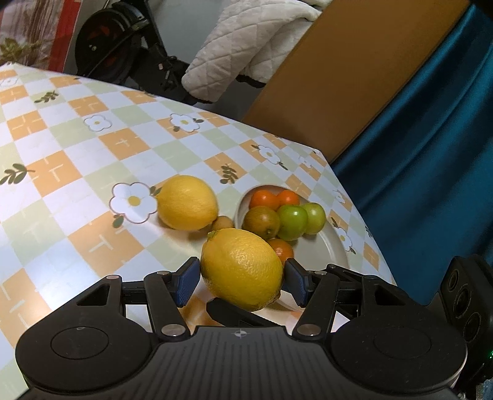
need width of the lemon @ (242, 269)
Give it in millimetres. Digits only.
58
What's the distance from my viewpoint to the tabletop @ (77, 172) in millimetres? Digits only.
207
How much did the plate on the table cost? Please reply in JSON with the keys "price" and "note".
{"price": null, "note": "The photo doesn't show what the plate cost, so I can't tell."}
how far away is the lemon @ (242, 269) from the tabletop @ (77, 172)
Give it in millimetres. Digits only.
210
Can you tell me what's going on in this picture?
A black gripper is reaching towards a yellow fruit on a table with a checked, flowery cover, with a plate of other fruit close by and a blue curtain to the right.
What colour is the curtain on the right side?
The curtain is a deep teal blue.
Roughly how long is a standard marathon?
About 42.2 kilometres
